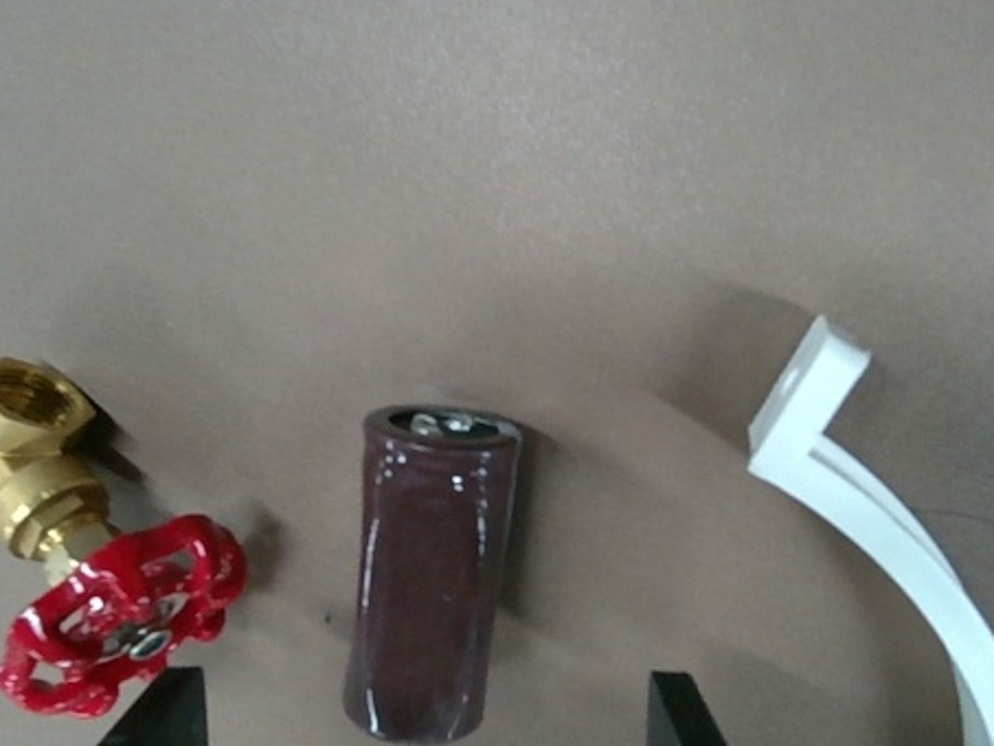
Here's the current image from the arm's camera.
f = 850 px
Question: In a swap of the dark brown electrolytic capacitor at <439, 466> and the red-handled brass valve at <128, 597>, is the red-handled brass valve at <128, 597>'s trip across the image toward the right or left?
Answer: Right.

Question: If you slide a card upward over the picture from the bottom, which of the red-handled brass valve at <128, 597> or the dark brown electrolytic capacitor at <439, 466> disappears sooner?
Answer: The red-handled brass valve.

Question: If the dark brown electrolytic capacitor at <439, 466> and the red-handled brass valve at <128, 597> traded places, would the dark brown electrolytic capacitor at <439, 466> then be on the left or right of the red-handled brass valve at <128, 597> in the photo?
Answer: Left.

